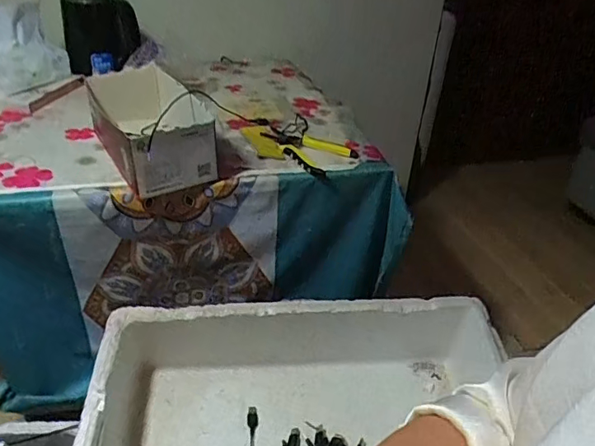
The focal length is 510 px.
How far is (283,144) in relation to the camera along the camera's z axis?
847 millimetres

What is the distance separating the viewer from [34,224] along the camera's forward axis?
2.339ft

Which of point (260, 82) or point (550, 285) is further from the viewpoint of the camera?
point (550, 285)

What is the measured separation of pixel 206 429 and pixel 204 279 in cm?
23.4

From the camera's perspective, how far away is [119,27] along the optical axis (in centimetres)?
97.9

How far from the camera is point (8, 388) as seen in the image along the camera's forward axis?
2.661 ft

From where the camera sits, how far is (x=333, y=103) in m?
1.003

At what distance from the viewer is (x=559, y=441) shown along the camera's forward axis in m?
0.235

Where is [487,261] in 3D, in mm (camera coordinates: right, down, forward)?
(526, 106, 1412)

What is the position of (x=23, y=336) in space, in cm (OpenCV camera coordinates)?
(-43.0, 17.9, 80.1)

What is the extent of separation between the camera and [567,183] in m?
1.516

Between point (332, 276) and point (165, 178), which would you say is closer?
point (165, 178)

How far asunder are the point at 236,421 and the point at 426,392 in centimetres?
31.6

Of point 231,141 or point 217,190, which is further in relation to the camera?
point 231,141

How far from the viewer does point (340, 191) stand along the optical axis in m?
0.819

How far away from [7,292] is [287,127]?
0.513 metres

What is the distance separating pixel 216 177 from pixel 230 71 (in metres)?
0.460

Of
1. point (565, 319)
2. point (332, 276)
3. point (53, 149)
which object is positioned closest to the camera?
point (53, 149)

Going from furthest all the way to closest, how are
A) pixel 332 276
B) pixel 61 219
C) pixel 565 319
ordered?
pixel 565 319 > pixel 332 276 > pixel 61 219

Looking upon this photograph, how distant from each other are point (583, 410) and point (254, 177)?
596mm

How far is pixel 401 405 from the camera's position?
83.6cm

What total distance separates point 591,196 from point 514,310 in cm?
46.6

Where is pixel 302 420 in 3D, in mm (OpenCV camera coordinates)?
(7, 312, 806)
